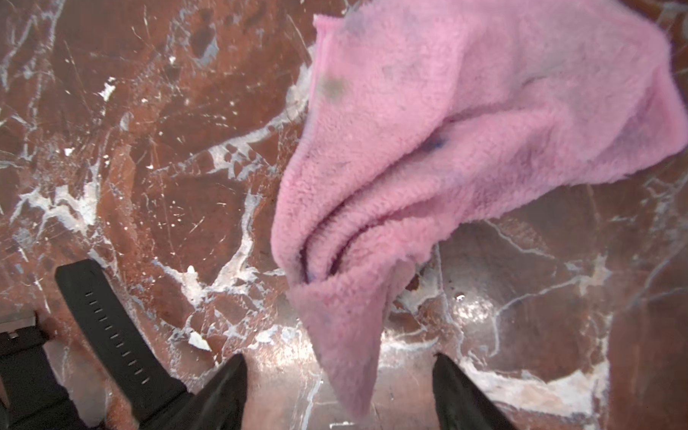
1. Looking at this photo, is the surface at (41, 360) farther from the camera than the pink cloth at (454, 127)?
Yes
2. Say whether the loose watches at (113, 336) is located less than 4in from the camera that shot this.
No
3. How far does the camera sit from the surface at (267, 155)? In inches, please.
5.7
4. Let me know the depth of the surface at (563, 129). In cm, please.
9.6
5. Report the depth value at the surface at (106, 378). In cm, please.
17.8
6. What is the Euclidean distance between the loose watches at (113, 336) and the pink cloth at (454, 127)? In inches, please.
8.5
